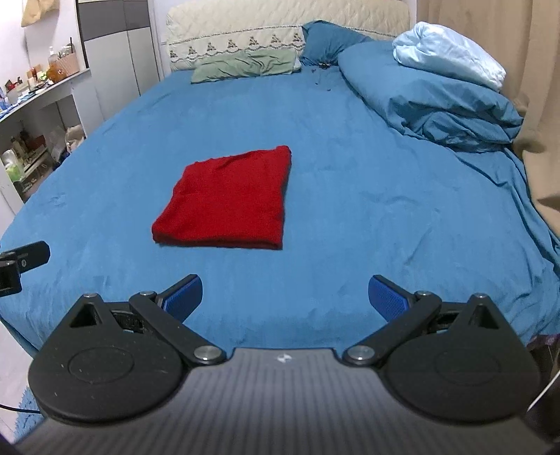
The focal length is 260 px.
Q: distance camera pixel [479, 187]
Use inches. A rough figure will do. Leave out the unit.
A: 19
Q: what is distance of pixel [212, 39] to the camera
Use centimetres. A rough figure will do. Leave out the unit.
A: 144
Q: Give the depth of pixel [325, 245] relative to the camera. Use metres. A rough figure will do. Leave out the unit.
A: 0.39
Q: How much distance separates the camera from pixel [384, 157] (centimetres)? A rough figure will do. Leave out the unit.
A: 58
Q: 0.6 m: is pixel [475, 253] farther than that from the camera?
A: Nope
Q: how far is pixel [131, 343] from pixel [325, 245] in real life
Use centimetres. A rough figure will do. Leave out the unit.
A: 36
